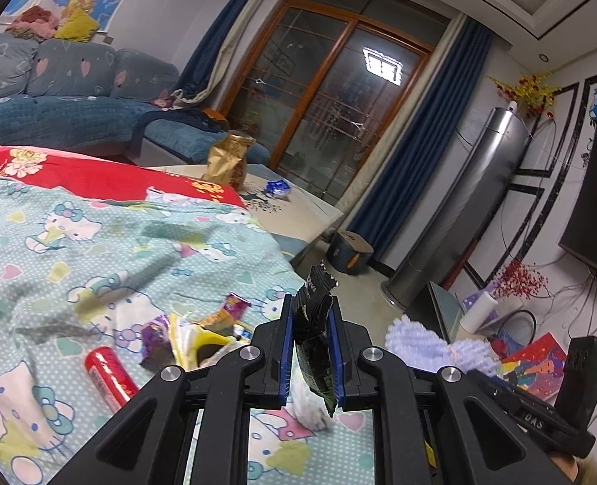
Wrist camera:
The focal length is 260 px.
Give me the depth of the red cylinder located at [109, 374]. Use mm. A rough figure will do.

I'd say 144 mm.

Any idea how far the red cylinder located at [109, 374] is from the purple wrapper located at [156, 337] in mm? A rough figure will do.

approx 58 mm

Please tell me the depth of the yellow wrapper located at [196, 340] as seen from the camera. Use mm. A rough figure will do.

Roughly 216 mm from the viewpoint.

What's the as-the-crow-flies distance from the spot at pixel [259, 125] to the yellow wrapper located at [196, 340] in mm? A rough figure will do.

Around 2655 mm, point to point.

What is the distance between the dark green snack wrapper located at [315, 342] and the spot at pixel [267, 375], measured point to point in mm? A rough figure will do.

About 37 mm apart.

